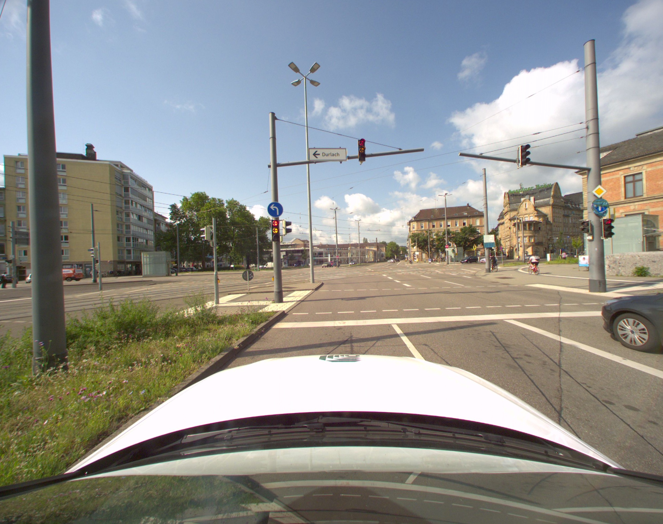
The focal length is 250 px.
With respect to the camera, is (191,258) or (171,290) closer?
(171,290)

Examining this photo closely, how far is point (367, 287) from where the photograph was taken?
48.5 feet

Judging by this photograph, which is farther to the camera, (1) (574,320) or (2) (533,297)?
(2) (533,297)

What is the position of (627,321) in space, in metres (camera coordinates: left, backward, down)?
(-5.01, -4.26, 1.03)

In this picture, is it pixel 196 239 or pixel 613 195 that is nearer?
pixel 613 195

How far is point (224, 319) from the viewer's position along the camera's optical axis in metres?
6.36

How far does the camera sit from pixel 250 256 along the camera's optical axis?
7372cm

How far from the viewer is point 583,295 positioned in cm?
1019

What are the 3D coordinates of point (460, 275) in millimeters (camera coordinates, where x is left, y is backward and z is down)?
(-11342, -22576, 1365)

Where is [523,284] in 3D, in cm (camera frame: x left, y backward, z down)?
(-1121, -1480, 141)

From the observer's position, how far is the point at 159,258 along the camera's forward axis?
138 feet

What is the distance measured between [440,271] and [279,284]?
20040 millimetres

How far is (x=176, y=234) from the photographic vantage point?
54.7 m

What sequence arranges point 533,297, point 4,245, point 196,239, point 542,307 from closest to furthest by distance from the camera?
1. point 542,307
2. point 533,297
3. point 4,245
4. point 196,239

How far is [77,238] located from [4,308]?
50.8m

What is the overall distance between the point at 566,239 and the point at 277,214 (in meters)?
59.1

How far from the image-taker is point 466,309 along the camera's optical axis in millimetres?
7684

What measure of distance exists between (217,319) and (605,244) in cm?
3046

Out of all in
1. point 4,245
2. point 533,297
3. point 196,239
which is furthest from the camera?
point 196,239

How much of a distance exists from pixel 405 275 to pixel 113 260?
190 feet

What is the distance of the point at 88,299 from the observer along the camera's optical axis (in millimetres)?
13589

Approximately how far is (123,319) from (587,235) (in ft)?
54.5

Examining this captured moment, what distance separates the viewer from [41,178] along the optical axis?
10.7 ft
